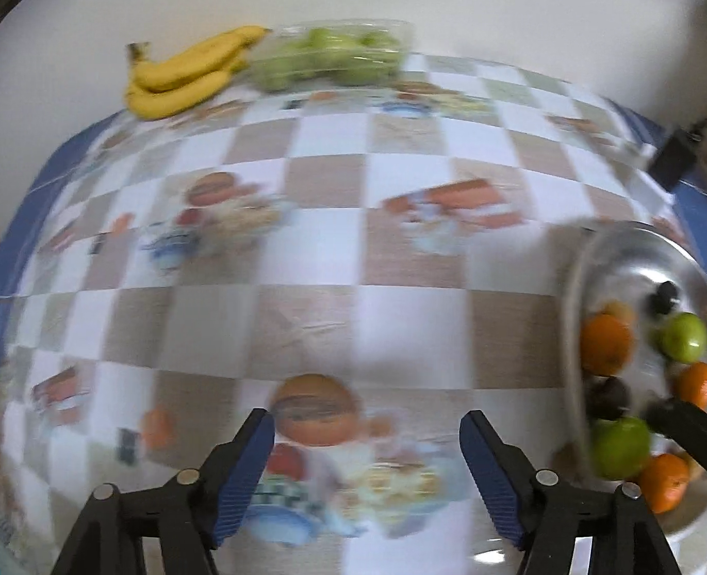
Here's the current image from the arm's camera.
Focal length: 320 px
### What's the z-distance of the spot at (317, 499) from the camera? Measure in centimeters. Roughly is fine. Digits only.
14

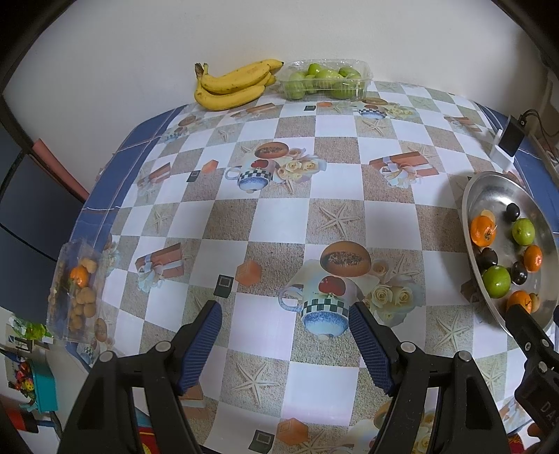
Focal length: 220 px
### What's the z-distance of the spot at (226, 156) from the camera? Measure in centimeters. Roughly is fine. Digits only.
32

